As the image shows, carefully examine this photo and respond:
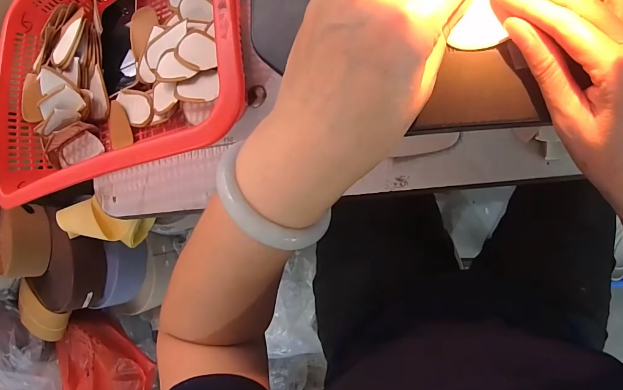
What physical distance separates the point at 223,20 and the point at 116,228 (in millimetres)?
495

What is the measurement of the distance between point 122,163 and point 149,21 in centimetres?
22.4

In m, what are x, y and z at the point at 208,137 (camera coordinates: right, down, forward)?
(-0.080, -0.043, 0.279)

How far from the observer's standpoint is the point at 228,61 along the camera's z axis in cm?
27.7

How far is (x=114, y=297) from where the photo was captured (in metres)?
0.771

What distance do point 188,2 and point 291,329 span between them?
72.2cm

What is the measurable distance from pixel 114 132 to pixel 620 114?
0.507 meters

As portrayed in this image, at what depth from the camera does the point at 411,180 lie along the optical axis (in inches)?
14.66

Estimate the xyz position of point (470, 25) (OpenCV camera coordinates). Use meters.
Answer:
(0.085, -0.095, 0.181)

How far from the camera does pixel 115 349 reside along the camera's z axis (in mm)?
787

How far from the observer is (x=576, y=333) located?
34.4cm

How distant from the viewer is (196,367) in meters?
0.252

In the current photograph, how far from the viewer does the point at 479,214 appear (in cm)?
104.4

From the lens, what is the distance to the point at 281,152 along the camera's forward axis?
167 millimetres

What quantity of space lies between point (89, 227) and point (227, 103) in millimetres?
532

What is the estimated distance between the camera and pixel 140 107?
0.419m

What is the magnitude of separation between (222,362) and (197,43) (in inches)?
12.07

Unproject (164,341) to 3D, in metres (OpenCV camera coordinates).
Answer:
(-0.123, 0.116, 0.273)
